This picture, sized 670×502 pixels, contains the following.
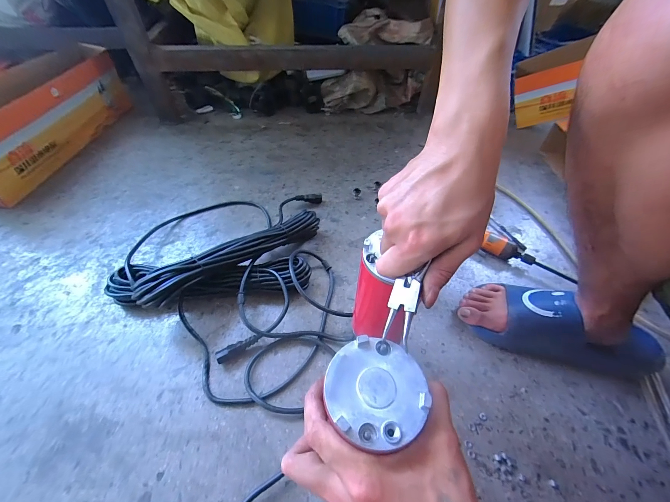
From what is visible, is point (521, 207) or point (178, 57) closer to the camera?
point (521, 207)

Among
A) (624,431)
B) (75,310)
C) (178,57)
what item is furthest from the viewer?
(178,57)

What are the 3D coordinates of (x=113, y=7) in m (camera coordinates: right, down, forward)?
(-0.577, -0.636, 0.741)

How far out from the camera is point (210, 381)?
1.404ft

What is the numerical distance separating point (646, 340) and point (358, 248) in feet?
1.624

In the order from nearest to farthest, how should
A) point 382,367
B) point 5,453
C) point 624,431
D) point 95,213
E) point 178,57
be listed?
point 382,367, point 5,453, point 624,431, point 95,213, point 178,57

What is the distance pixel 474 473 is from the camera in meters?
0.368

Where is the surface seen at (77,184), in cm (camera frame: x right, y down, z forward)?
(-68.2, -17.6, 75.3)

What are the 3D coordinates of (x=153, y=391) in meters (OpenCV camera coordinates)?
(-0.266, 0.206, 0.418)

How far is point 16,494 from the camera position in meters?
0.341

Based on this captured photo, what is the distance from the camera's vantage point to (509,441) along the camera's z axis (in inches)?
15.37

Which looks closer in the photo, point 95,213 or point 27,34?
point 95,213

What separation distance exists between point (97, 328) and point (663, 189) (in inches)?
28.25

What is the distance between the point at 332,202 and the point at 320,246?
146 millimetres

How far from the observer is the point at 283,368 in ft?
1.449

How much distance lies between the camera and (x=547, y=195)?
2.512 feet

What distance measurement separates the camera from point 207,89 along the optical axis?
1.005 metres

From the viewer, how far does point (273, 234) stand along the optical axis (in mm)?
535

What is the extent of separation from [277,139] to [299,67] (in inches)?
9.09

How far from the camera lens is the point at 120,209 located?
2.217 feet

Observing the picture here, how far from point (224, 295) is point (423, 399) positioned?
41.6 cm

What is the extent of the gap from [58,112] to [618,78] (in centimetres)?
112.9

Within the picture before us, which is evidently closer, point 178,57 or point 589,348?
point 589,348
